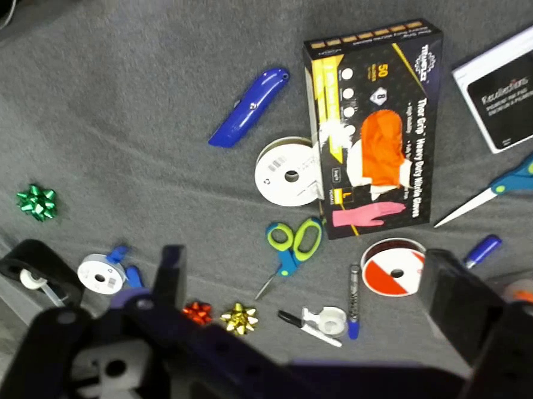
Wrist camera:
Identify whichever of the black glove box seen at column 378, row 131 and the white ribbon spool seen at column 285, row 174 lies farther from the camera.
the white ribbon spool
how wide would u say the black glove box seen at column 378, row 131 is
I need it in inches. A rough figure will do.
5 inches
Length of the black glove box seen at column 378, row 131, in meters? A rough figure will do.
0.25 meters
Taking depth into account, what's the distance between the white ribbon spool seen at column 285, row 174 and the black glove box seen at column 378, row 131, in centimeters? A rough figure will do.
15 centimeters
